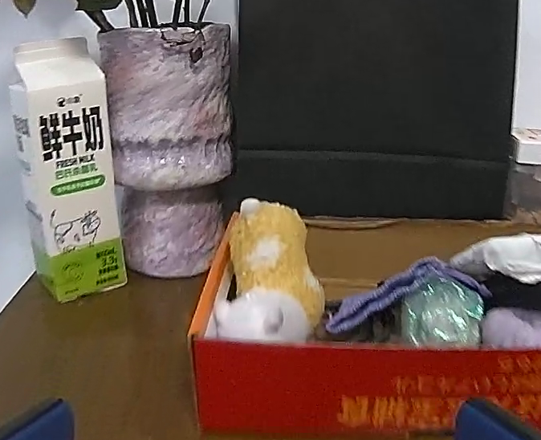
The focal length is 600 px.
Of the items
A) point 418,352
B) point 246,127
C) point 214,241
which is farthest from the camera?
point 214,241

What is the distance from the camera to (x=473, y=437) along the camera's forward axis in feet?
0.410

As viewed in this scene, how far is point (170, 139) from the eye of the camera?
1.706 feet

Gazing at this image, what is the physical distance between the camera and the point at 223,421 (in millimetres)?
352

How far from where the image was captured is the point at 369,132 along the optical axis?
53.0 cm

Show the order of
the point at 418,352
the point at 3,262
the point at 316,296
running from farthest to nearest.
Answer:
the point at 3,262 → the point at 316,296 → the point at 418,352

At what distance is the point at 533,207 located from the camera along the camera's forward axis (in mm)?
558

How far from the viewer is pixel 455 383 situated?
0.332m

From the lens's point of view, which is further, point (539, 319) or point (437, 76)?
point (437, 76)

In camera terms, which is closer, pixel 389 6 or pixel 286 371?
pixel 286 371

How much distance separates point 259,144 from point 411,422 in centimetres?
28.9

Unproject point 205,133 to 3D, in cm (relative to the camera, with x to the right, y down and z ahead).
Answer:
(-5.8, -7.8, 53.3)

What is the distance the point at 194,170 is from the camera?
535mm

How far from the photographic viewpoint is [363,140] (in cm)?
53.3

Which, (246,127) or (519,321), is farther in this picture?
(246,127)

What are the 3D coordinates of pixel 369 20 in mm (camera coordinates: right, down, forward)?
(87, -175, 501)

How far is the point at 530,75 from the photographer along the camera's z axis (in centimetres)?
61.5

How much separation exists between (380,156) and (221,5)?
9.26 inches

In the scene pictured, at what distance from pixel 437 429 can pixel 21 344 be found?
0.329 meters

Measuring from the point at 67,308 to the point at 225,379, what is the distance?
0.239 metres

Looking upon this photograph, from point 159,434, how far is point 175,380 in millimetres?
61

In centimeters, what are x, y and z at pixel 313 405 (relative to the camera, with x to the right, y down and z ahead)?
(2.6, 10.9, 34.4)

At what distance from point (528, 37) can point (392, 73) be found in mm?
212
